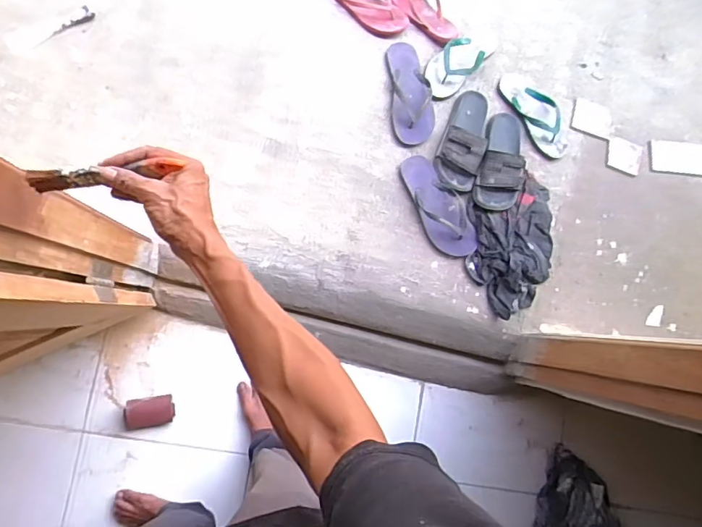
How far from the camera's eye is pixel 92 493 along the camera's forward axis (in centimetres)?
117.3

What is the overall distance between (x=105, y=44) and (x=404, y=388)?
3.568ft

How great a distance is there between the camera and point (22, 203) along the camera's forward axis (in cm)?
55.9

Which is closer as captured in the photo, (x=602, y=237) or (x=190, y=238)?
(x=190, y=238)

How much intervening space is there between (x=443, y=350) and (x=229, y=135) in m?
0.72

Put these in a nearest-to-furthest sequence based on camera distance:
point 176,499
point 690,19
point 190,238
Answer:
1. point 190,238
2. point 176,499
3. point 690,19

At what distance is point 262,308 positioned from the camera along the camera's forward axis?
1.514 ft

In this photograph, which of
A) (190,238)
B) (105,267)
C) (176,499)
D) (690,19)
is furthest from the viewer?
(690,19)

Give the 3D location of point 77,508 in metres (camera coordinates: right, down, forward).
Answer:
(-0.621, 0.557, 1.169)

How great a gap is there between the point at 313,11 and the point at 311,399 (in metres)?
1.12

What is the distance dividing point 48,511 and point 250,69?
111.8 centimetres

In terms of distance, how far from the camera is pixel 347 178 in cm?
120.6

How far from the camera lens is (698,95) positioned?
1.33 metres

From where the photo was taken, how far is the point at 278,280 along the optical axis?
116.6 centimetres

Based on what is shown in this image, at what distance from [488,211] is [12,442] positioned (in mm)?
1216

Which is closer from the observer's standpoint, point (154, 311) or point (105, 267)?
point (105, 267)

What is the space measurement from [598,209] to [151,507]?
4.075ft

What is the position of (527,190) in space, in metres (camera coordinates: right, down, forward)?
(0.422, -0.174, 1.231)

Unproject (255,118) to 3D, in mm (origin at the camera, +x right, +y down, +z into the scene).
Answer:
(-226, -341, 1209)

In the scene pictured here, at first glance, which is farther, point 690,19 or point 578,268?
point 690,19

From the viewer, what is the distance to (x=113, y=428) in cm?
118.8

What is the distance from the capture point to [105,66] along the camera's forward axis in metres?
1.17

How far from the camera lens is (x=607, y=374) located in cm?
90.5
